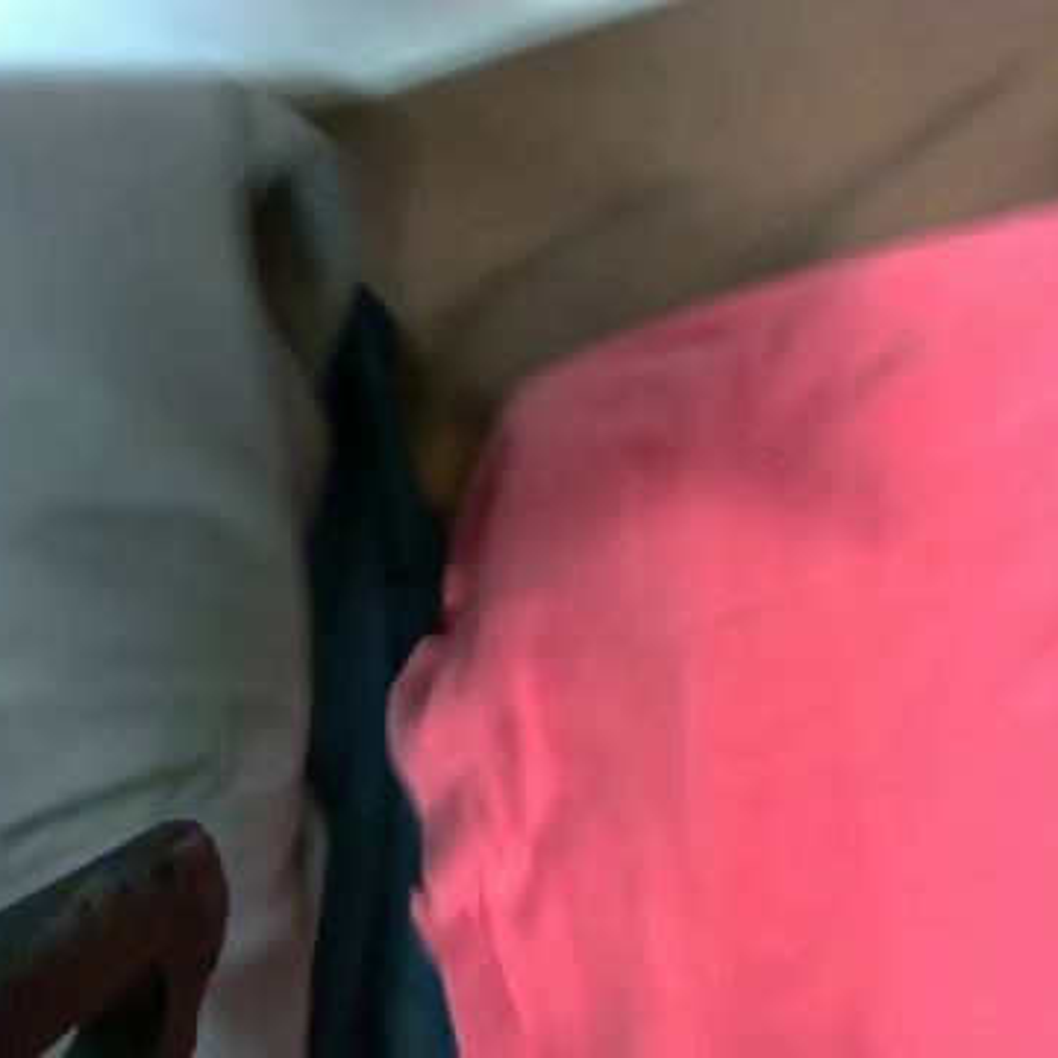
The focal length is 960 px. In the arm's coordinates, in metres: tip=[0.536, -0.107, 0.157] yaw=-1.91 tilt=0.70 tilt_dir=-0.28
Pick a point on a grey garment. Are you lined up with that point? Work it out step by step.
Grey garment: at (24, 430)
Spot straight below the gripper: (699, 804)
Error right in the picture: about -0.122 m
Error up in the picture: about 0.068 m
Picture right, in the arm's axes = (cos(yaw), sin(yaw)) = (cos(-1.91), sin(-1.91)) = (-0.333, -0.943)
Picture up, in the arm's axes = (-sin(yaw), cos(yaw)) = (0.943, -0.333)
Move = error right * picture right + error up * picture up = -0.122 * (-0.333, -0.943) + 0.068 * (0.943, -0.333) = (0.105, 0.092) m
Target = tip + move = (0.536, -0.107) + (0.105, 0.092) = (0.641, -0.015) m
Length of the move = sqrt(0.105^2 + 0.092^2) = 0.140 m
Lined up (within 0.02 m)? 0.140 >= 0.02, so no
